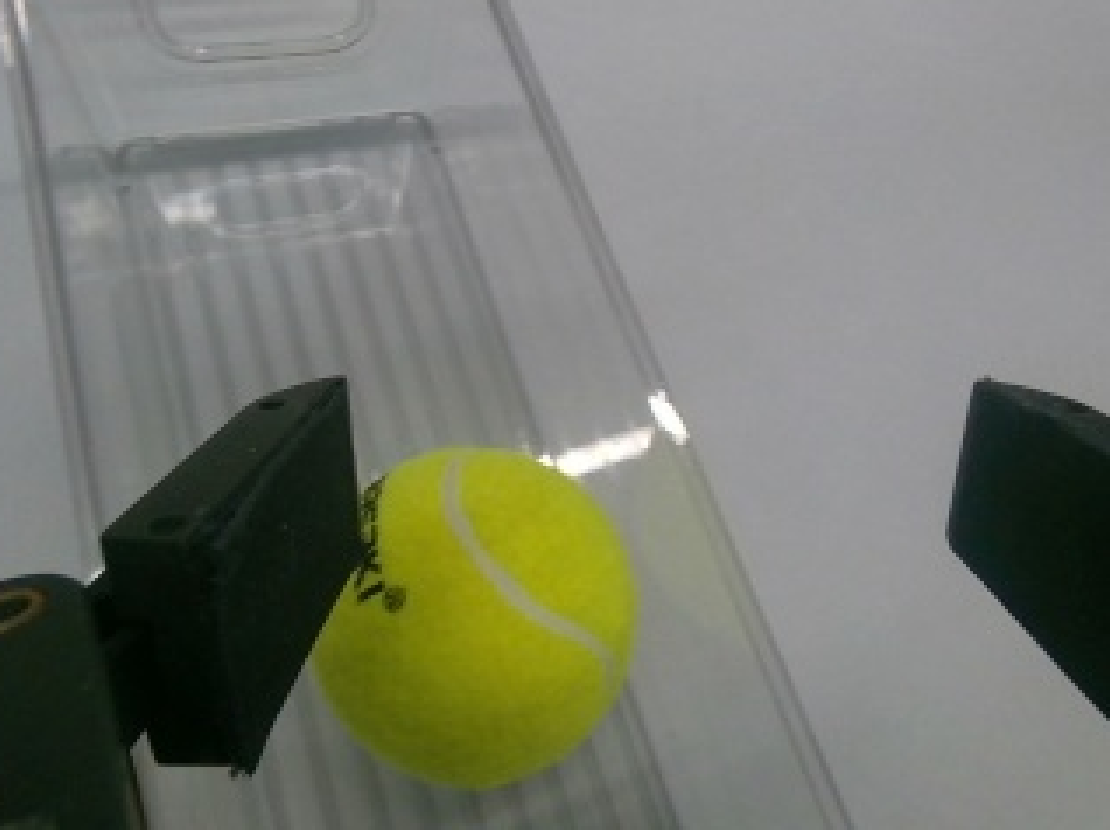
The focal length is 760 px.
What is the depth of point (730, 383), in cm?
24.0
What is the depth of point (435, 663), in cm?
13.9
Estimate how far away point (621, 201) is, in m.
0.258
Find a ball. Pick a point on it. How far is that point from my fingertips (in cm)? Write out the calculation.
Where the fingertips would meet: pixel (645, 423), depth ~ 11.2 cm
Ball: pixel (474, 621), depth ~ 14.1 cm
Forward = object depth - fingertip depth = 14.1 - 11.2 = 2.9 cm
Right of the fingertips ~ -2.9 cm
Down from the fingertips ~ 3.7 cm
Total distance = sqrt(forward**2 + right**2 + down**2) = sqrt(2.9**2 + (-2.9)**2 + 3.7**2) = 5.5 cm
